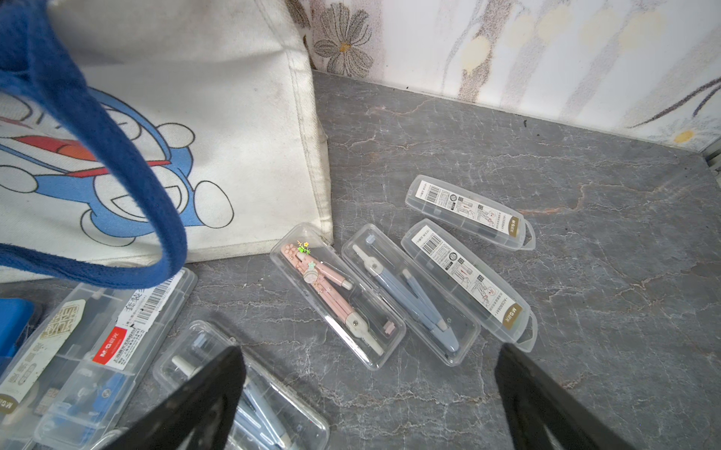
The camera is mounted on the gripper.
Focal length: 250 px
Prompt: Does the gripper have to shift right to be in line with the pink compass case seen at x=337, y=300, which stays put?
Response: No.

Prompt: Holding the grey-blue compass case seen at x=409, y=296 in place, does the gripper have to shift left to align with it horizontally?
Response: No.

